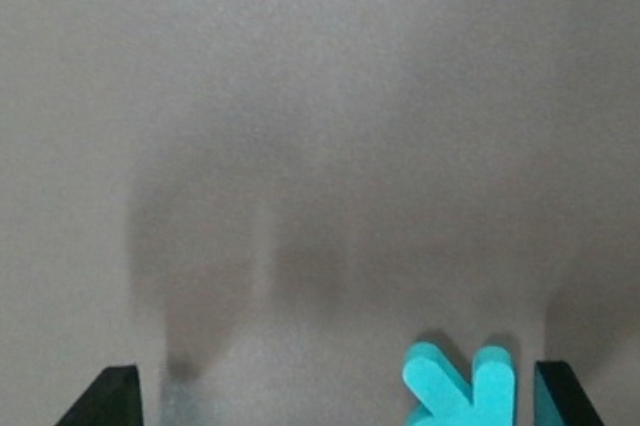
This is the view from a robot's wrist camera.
quick check: the small blue letter left or right of the tool tip
A: right B: left
A
Give the up/down error between the gripper's forward axis and the small blue letter, measured in the wrist camera view.
0.003 m down
